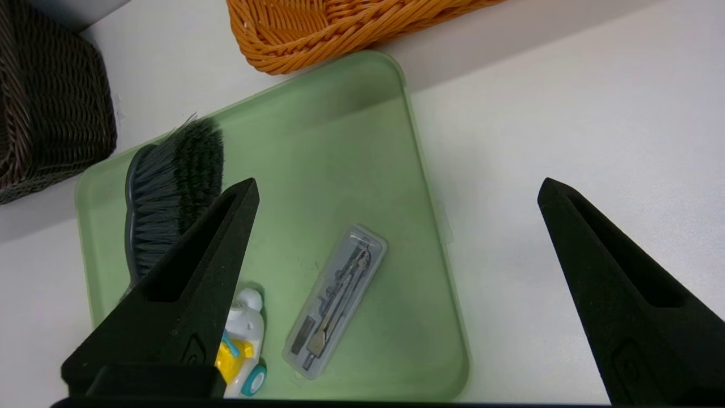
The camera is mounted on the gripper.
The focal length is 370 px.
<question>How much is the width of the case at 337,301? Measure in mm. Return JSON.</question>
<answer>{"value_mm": 39}</answer>
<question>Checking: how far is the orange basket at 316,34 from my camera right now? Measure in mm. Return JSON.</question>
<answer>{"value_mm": 210}</answer>
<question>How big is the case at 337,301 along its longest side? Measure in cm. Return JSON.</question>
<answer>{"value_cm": 12.6}</answer>
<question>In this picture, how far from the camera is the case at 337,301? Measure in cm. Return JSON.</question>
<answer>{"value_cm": 28.1}</answer>
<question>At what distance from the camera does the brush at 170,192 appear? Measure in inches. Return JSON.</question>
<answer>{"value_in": 11.5}</answer>
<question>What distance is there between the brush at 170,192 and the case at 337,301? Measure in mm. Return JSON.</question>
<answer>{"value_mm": 158}</answer>
